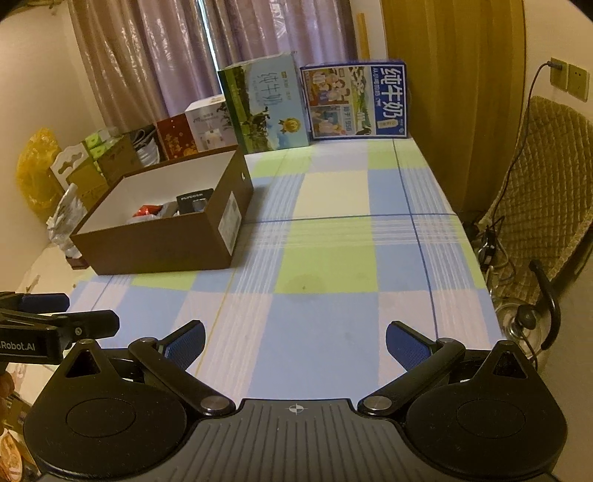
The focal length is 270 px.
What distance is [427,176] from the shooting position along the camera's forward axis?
0.547 m

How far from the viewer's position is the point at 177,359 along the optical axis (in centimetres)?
9.3

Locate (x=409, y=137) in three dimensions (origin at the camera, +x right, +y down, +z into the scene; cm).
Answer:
(32.9, -33.7, 69.4)

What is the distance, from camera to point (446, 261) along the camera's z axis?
38.1cm

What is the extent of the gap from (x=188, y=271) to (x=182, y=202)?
0.135 metres

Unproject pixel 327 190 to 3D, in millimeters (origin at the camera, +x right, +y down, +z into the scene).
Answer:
(70, -136, 566)

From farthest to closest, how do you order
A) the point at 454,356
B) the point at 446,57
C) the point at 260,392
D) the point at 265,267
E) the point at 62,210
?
the point at 62,210 > the point at 446,57 > the point at 265,267 > the point at 260,392 > the point at 454,356

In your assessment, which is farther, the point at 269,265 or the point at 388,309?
the point at 269,265

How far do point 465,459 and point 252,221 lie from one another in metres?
0.525

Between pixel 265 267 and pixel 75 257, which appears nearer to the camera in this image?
pixel 265 267

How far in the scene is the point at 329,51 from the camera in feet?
4.036

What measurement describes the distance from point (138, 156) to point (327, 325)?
60.20 inches

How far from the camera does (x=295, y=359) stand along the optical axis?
0.318 metres

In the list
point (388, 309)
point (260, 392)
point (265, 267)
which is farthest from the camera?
point (265, 267)

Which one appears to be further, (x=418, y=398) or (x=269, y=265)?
(x=269, y=265)

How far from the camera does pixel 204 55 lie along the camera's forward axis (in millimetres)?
1228

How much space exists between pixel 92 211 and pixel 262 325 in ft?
1.524

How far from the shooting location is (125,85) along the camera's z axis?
133.6 cm

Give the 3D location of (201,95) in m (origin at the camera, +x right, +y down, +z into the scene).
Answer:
(-0.559, -0.964, 1.410)

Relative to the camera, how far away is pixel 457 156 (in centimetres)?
79.9

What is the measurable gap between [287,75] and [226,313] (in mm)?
580

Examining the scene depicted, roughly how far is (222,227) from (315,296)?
7.05 inches

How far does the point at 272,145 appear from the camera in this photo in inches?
29.35
